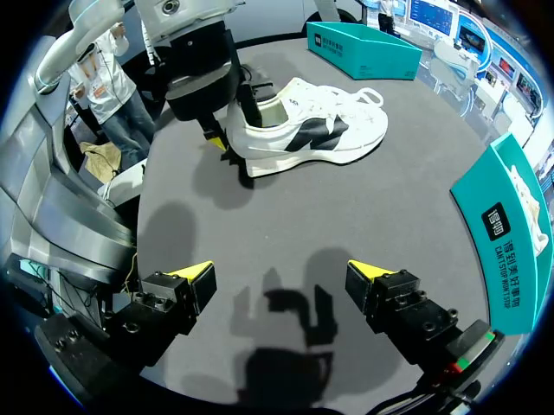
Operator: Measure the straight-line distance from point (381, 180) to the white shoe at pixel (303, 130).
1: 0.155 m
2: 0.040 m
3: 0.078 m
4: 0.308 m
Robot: 1
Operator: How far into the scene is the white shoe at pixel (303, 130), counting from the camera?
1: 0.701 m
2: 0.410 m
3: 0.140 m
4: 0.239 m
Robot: 4
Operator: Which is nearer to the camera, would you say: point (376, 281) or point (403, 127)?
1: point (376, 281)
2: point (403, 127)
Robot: 1
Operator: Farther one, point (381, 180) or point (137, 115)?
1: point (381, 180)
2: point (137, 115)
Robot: 2
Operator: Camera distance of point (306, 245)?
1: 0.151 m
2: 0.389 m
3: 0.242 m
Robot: 3
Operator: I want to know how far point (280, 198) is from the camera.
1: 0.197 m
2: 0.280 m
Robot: 2
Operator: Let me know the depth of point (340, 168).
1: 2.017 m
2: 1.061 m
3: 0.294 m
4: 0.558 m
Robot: 3
